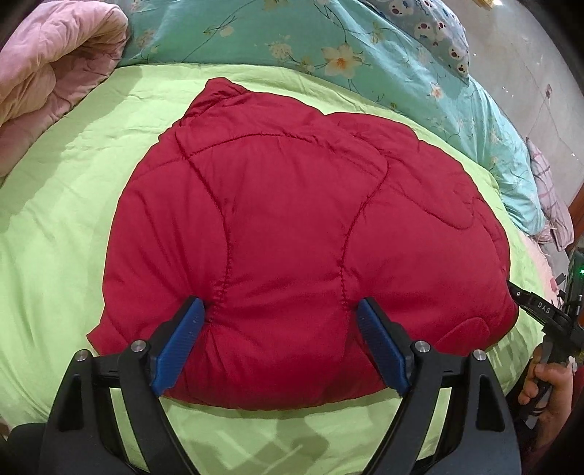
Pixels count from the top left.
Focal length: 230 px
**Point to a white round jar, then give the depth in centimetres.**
This photo doesn't show any white round jar.

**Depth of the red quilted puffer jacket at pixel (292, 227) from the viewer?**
That's 11.8 cm.

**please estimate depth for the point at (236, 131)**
It's roughly 15.9 cm from the lens.

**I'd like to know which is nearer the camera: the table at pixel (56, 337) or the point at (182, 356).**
I can't tell, because I don't see any table.

